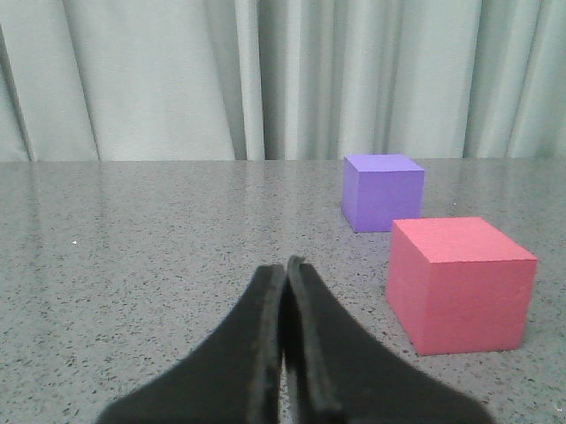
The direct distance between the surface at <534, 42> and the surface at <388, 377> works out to 709 millimeters.
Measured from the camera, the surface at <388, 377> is 66 millimeters away.
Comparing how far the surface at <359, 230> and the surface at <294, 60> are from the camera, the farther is the surface at <294, 60>.
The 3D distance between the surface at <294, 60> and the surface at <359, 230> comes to 313 millimeters.
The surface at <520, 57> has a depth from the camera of 634 millimeters.
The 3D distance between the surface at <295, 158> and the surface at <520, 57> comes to 356 millimeters.
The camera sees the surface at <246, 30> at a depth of 591 millimeters.
